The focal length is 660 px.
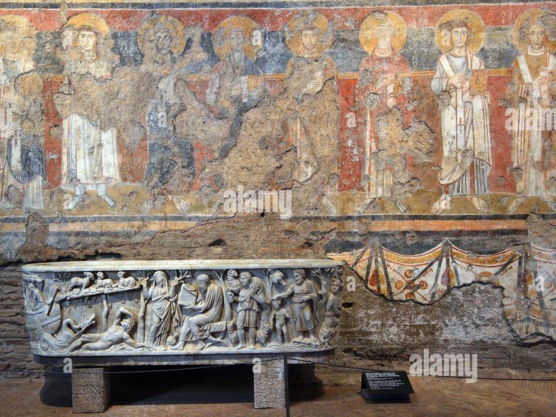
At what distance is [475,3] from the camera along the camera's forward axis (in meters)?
7.38

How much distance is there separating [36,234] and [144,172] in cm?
136

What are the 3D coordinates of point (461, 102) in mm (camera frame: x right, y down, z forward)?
(2011, -1163, 7339)

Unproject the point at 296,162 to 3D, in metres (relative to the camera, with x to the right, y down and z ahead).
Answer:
(0.20, -0.51, 7.31)

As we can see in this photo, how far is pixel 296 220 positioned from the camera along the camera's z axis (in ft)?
23.8

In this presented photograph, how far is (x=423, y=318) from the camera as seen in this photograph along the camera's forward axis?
282 inches

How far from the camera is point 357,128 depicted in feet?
24.1

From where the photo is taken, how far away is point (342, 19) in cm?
738

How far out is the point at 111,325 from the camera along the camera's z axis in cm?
581

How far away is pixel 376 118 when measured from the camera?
24.1 ft

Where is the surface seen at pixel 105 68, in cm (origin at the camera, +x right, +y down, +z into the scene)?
(-191, -155, 727)

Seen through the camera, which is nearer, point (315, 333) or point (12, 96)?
point (315, 333)

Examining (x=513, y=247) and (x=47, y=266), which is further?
(x=513, y=247)

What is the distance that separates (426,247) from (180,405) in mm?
3120

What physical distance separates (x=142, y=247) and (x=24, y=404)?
6.59ft

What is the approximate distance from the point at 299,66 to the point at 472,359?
3710 millimetres

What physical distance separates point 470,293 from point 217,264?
9.72 feet

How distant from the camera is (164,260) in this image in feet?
20.7

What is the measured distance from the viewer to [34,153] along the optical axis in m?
7.21

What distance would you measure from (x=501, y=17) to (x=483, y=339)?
3.52 metres

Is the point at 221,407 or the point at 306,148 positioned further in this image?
the point at 306,148
